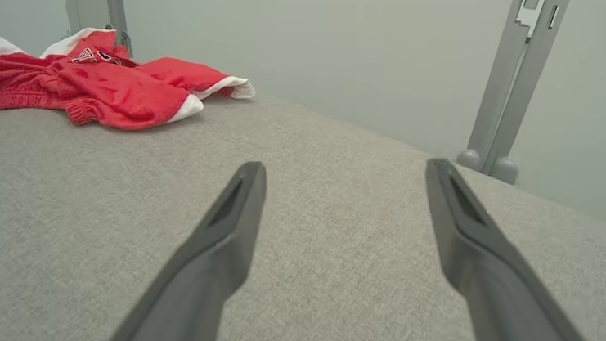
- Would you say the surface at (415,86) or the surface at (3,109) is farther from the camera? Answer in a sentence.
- Of the surface at (415,86) and the surface at (3,109), the more remote from the camera is the surface at (415,86).
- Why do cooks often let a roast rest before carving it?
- Resting helps the meat hold on to its juices, so less runs out when it is cut.
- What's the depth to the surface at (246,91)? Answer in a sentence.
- In camera coordinates, the surface at (246,91) has a depth of 49.5 cm.
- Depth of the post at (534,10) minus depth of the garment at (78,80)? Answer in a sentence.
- In this image, the post at (534,10) is behind the garment at (78,80) by roughly 15.4 cm.
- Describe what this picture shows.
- A gripper's two grey fingers reach over a speckled grey surface, with a crumpled red and white garment lying at the back left in front of pale panels and grey metal posts.
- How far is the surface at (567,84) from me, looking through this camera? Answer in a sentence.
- The surface at (567,84) appears at a camera distance of 58.3 cm.
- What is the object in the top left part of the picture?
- It is a crumpled piece of red clothing with white parts.
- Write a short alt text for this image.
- Gripper's view of a grey surface with a red and white garment lying near a pale wall.
